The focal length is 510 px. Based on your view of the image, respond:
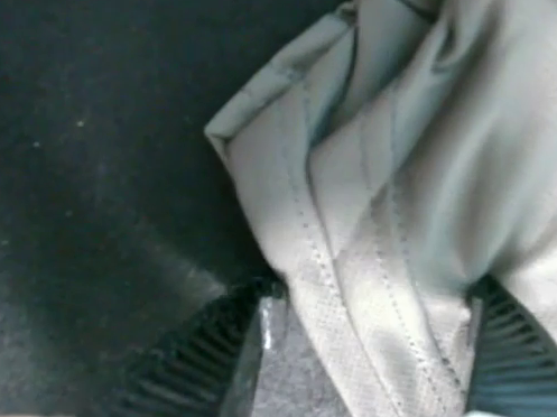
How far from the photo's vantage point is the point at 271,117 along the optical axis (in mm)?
113

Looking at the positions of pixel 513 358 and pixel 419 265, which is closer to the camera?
pixel 513 358

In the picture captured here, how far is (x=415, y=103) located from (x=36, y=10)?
0.082 meters

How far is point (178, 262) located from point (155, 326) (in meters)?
0.019

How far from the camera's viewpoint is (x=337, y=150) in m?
0.114

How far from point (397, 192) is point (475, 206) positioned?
0.060ft

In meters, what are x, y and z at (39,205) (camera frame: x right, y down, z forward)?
(-0.056, -0.001, 0.123)

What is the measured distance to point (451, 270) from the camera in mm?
120

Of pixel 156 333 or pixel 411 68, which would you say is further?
pixel 156 333

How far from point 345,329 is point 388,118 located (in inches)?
2.03

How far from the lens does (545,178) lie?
0.373 feet

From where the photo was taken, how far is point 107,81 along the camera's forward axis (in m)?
0.112

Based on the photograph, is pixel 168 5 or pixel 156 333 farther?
pixel 156 333

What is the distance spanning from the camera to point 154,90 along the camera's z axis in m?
0.113

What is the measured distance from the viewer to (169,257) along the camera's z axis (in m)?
0.128

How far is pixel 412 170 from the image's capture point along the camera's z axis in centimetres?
11.5

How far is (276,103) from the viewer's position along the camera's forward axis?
112mm

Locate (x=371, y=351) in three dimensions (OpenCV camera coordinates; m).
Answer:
(0.023, 0.035, 0.125)

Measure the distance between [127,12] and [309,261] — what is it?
6.7cm

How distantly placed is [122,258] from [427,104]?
8.1 centimetres

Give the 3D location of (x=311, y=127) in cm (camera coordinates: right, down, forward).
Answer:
(0.7, -1.8, 11.3)
